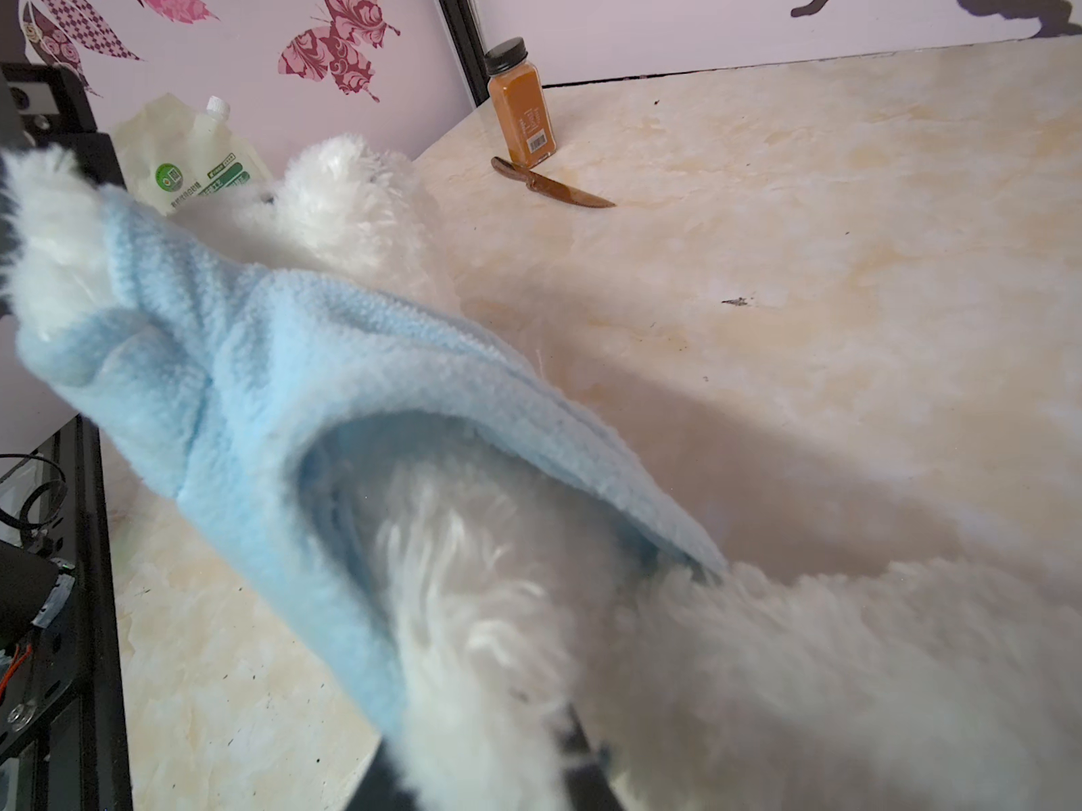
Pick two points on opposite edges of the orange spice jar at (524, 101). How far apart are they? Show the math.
Real size ≈ 5.0 cm
Endpoints: (496, 111), (543, 96)
Size in the image = √((543 - 496)² + (111 - 96)²) = 49 px
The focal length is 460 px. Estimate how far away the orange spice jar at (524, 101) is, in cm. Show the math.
Distance = focal length × real size / size in the image = 460 × 5.0 / 49 = 46.9 cm
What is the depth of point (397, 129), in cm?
71.1
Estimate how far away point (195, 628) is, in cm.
28.8
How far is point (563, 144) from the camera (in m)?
0.51
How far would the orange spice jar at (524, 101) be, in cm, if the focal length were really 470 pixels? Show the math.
Distance = focal length × real size / size in the image = 470 × 5.0 / 49 = 48.0 cm
